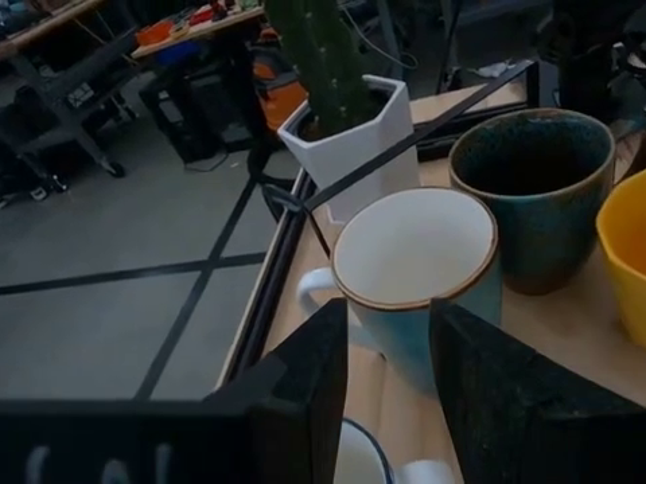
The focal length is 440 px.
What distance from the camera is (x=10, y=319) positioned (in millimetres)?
2343

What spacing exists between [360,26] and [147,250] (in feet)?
6.931

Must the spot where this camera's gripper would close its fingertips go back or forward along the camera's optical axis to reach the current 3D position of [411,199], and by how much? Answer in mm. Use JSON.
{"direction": "forward", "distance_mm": 149}

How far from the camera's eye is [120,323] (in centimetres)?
198.5

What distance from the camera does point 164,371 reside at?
1.664 meters

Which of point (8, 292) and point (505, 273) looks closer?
point (505, 273)

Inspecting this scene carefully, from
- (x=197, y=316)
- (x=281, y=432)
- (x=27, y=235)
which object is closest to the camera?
(x=281, y=432)

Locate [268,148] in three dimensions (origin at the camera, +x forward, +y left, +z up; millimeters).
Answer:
(2643, 320, 558)

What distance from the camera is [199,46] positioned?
2.674 m

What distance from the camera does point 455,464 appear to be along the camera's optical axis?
0.964 feet

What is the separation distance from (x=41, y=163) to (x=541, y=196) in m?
3.856

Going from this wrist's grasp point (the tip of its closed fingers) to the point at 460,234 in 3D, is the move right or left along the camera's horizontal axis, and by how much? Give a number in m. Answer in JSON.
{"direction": "right", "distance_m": 0.054}

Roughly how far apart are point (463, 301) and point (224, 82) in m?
2.577

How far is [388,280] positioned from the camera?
22.3 cm

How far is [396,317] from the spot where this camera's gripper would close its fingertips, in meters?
0.109

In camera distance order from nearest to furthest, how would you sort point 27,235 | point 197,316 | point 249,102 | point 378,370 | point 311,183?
point 378,370 < point 311,183 < point 197,316 < point 249,102 < point 27,235

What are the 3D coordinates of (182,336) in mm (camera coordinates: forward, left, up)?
(1768, 554, -377)

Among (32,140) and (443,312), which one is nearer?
(443,312)

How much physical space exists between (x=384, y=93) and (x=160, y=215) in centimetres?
236.1

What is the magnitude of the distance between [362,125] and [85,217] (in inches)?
117.97

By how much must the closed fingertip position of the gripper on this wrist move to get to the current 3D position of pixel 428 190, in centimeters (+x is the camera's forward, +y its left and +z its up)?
(14.8, -4.5, 5.1)

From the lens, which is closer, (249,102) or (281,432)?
(281,432)

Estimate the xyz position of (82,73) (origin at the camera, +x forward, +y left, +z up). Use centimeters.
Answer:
(318.1, 168.0, 118.6)

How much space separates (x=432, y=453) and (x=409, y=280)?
163 mm

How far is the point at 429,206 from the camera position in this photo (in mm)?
247

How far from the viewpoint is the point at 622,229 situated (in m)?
0.242

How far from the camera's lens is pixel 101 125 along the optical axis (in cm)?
377.8
